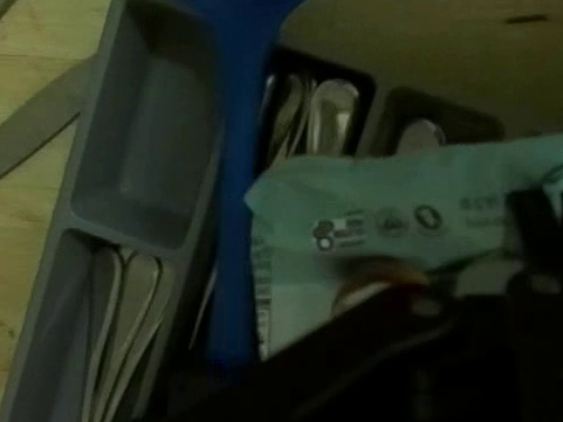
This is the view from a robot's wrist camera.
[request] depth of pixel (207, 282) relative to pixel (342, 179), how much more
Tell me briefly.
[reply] The extra depth of pixel (207, 282) over pixel (342, 179) is 10.4 inches.
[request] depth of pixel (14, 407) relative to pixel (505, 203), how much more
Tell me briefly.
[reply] The extra depth of pixel (14, 407) over pixel (505, 203) is 11.7 inches.
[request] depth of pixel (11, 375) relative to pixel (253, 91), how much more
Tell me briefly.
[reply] The extra depth of pixel (11, 375) over pixel (253, 91) is 2.7 inches.
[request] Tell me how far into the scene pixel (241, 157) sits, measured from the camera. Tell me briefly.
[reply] The camera sees pixel (241, 157) at a depth of 15.3 inches.
